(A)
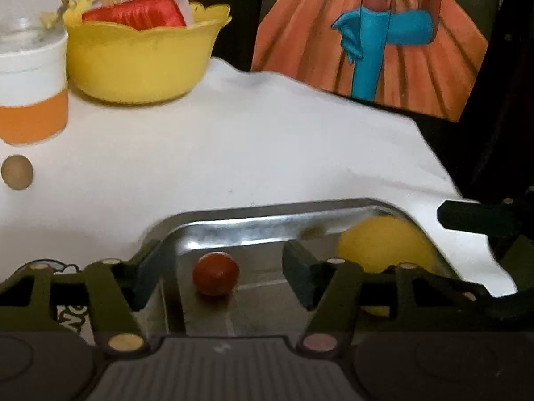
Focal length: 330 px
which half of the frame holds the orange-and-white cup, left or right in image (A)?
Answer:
left
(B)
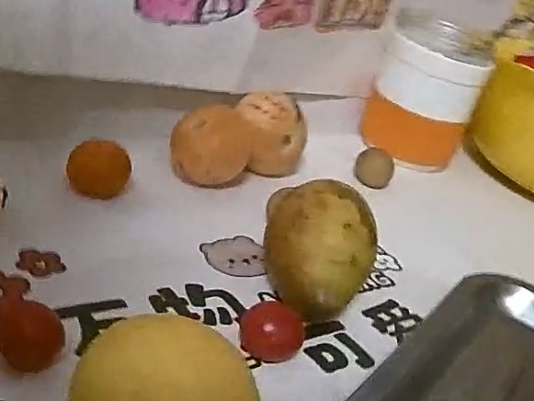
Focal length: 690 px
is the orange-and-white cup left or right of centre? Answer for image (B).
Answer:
right
